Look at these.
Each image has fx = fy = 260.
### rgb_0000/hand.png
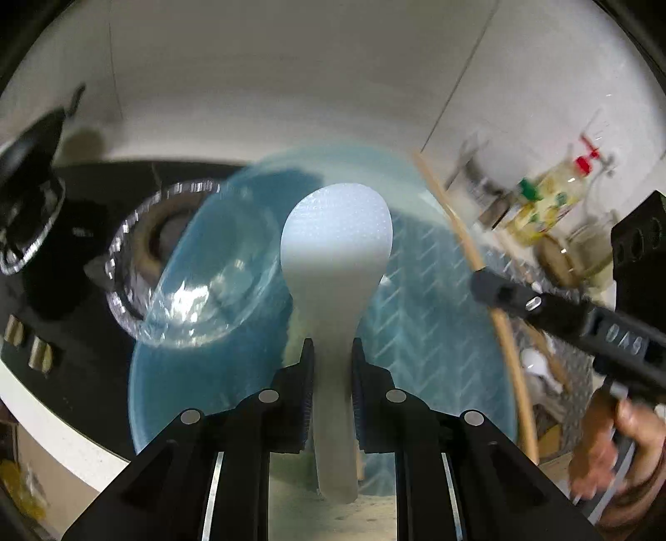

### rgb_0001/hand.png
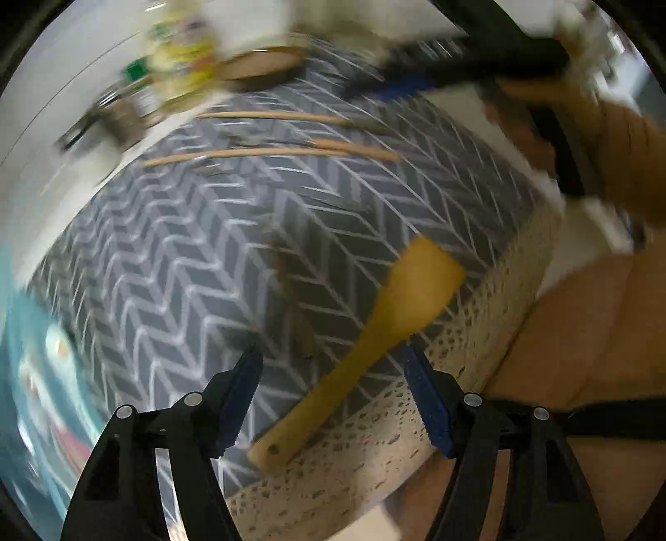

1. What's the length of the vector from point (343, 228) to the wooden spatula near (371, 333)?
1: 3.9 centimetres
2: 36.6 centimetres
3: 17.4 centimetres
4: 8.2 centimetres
4: 8.2 centimetres
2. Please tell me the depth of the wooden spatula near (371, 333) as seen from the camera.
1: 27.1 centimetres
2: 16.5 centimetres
2: 16.5 centimetres
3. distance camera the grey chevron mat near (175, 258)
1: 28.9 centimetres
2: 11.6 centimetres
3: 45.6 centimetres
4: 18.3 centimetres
4: 18.3 centimetres
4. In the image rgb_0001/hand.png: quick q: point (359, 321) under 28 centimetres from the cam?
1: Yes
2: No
1: Yes
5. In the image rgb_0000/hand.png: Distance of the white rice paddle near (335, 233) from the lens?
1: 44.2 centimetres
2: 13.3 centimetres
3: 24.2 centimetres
2: 13.3 centimetres
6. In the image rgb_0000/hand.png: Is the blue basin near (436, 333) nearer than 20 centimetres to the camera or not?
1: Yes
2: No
2: No
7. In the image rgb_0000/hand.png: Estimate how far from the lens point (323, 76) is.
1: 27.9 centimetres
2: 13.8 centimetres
1: 27.9 centimetres
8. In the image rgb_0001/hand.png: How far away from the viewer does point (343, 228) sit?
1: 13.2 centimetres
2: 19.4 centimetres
2: 19.4 centimetres
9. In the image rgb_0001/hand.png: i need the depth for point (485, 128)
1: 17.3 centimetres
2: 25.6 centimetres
2: 25.6 centimetres
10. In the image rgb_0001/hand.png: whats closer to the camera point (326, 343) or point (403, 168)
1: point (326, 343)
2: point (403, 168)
1: point (326, 343)
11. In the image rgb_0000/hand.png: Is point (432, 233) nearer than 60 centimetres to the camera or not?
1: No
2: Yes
2: Yes
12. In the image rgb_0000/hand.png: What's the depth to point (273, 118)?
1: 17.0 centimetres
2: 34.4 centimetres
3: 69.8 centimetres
2: 34.4 centimetres
